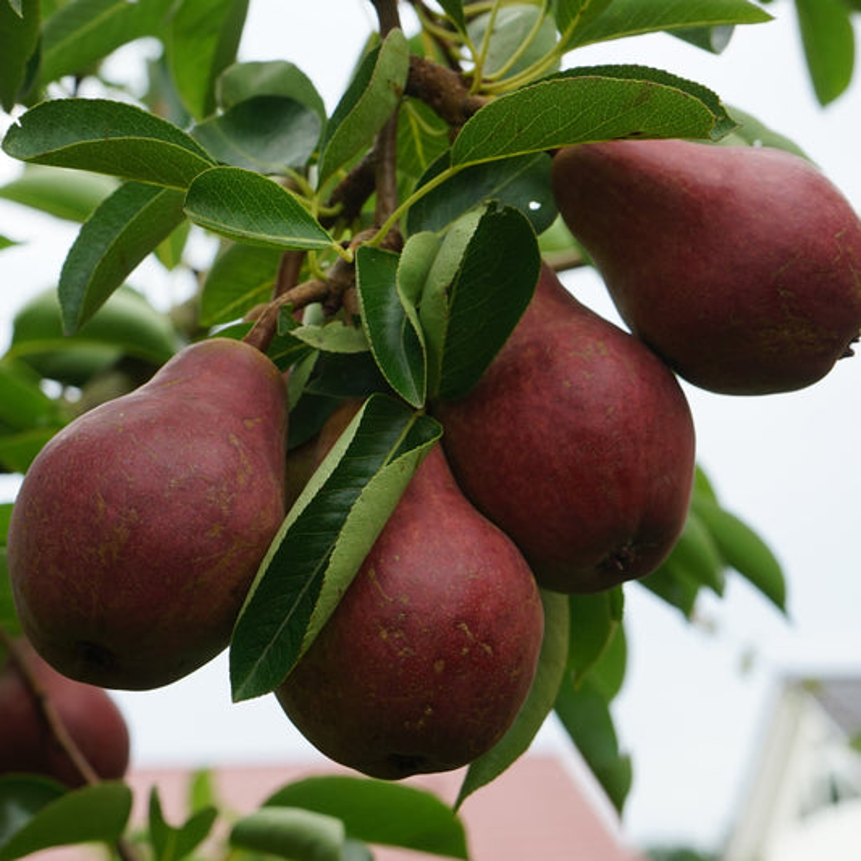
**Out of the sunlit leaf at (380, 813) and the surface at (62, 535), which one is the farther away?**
The sunlit leaf at (380, 813) is the more distant one.

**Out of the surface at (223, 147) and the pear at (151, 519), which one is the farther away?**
The surface at (223, 147) is the more distant one.

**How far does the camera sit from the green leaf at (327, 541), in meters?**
Around 0.503 meters.

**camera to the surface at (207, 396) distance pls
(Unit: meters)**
Looks like 0.532 meters.

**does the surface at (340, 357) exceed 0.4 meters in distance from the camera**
Yes.

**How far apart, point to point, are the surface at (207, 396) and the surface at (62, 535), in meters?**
Somewhere around 0.061 meters.

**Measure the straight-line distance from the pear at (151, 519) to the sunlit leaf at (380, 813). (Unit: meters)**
Around 0.259 meters.

